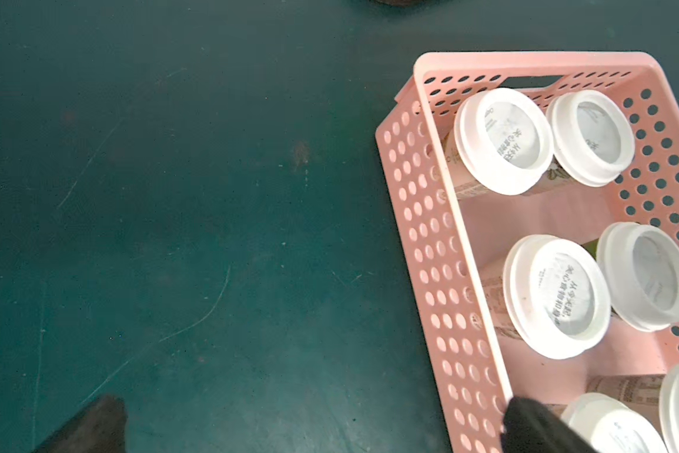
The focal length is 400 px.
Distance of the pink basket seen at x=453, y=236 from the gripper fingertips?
0.175 meters
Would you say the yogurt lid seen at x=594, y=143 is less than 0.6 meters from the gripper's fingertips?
yep
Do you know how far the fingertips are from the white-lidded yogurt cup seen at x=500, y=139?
0.239 meters
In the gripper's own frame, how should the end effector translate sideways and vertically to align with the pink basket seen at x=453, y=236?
right 0.085 meters and down 0.043 meters
